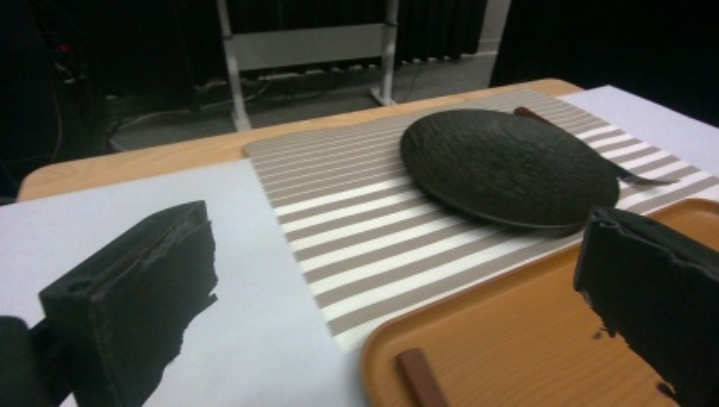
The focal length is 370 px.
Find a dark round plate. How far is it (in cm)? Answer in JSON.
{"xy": [492, 161], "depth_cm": 38.2}
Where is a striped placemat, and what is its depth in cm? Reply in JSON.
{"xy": [390, 253], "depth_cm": 28.9}
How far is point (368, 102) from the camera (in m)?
2.037
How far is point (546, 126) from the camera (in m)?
0.421
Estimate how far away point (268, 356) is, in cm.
22.0
